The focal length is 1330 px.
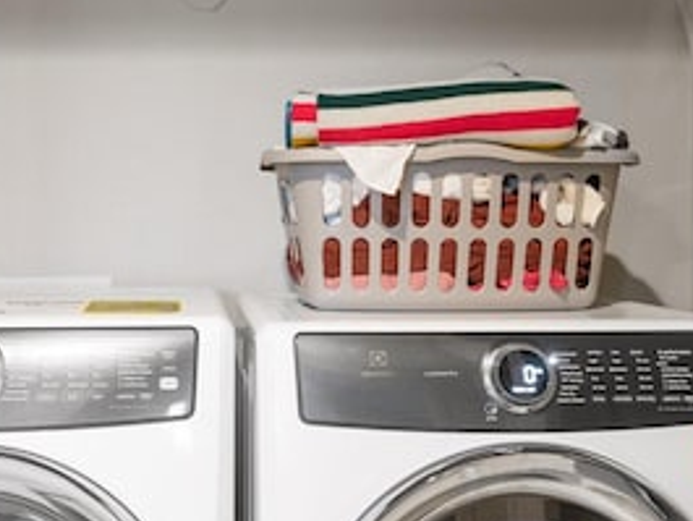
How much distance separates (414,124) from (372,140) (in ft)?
0.20

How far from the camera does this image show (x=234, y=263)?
2440 millimetres

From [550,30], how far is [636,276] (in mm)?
480

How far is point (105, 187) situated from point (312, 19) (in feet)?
1.59

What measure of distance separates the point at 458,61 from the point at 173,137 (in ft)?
1.77

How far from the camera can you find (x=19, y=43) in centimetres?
238

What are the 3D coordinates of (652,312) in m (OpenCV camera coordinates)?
(0.43, 0.07, 1.91)

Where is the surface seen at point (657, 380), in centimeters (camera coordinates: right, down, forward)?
(39, 15, 171)

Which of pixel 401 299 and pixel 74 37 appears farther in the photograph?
pixel 74 37

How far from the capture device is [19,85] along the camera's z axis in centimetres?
238

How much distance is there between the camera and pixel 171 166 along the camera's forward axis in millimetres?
2418

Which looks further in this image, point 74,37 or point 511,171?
point 74,37

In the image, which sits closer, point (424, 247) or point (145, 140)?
point (424, 247)

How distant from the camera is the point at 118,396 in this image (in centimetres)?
164

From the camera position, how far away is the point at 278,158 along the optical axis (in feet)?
6.21

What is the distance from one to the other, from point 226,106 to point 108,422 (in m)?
0.94

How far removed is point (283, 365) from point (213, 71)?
0.91 metres

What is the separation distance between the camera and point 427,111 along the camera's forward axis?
1851mm

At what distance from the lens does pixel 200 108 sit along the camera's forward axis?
242cm

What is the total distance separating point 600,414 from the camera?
169cm

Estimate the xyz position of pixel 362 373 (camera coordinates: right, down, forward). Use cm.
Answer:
(2, 14, 167)
